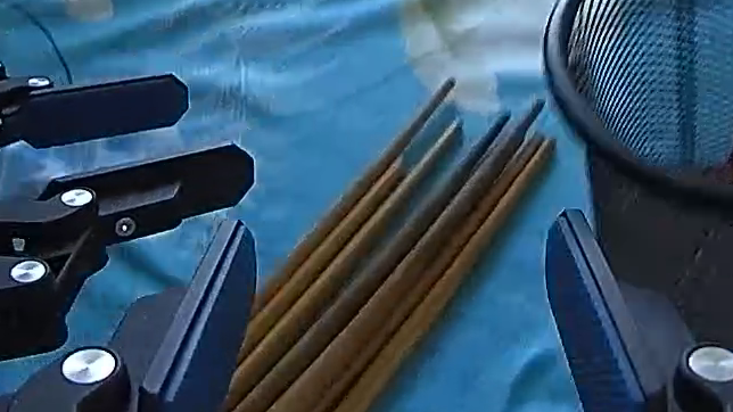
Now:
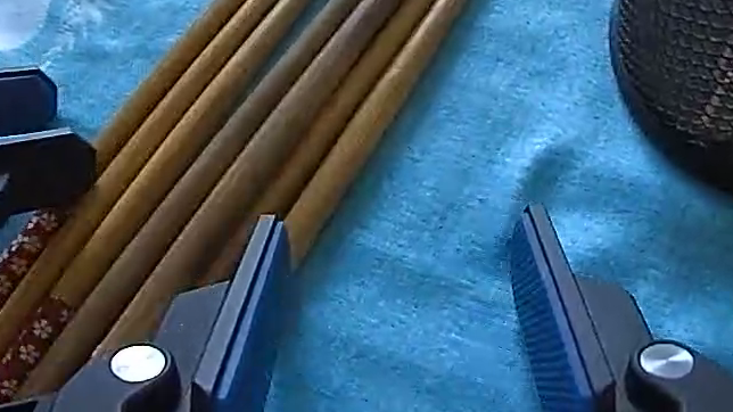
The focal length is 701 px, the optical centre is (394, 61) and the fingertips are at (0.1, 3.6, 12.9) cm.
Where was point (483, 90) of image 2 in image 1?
[501, 306]
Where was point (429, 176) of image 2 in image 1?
[456, 365]
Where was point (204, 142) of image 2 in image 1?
[299, 334]
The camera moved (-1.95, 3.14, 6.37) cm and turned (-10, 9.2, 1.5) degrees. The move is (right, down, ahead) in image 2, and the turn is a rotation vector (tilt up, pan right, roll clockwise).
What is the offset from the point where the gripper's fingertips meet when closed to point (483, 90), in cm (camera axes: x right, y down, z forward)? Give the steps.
In image 1: (501, 306)
Lens distortion: small
With the camera's turn undone = (501, 306) rotated by (10, -9.2, -1.5) degrees = (390, 172)
Shift in x = 390 - 483 = -93 px
Pixels from centre = 390 - 394 = -4 px
Depth = (focal length × move right - pixels from centre × move ahead) / shift = (701 × (-1.95) - (-4) × 6.37) / (-93) = (-1366.95 - (-25.48)) / (-93) = -1341.47 / (-93) = 14.4 cm
Right of the camera = (x - centre x) × depth / focal length = (483 - 394) × 14.4 / 701 = 1.8 cm
Down from the camera = (y - centre y) × depth / focal length = (90 - 61) × 14.4 / 701 = 0.6 cm
Offset = (right, down, depth) - fingertips = (1.8, 0.6, 14.4) - (0.1, 3.6, 12.9) = (1.7, -3.0, 1.5) cm
Between the fingers? no
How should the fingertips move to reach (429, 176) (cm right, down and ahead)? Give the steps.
In image 1: (456, 365)
Lens distortion: noticeable, but triangulation still works here
With the camera's turn undone = (456, 365) rotated by (10, -9.2, -1.5) degrees = (349, 228)
Shift in x = 349 - 429 = -80 px
Pixels from centre = 349 - 394 = -45 px
Depth = (focal length × move right - pixels from centre × move ahead) / shift = (701 × (-1.95) - (-45) × 6.37) / (-80) = (-1366.95 - (-286.65)) / (-80) = -1080.3 / (-80) = 13.5 cm
Right of the camera = (x - centre x) × depth / focal length = (429 - 394) × 13.5 / 701 = 0.7 cm
Down from the camera = (y - centre y) × depth / focal length = (176 - 61) × 13.5 / 701 = 2.2 cm
Offset = (right, down, depth) - fingertips = (0.7, 2.2, 13.5) - (0.1, 3.6, 12.9) = (0.6, -1.4, 0.6) cm
Between the fingers? maybe
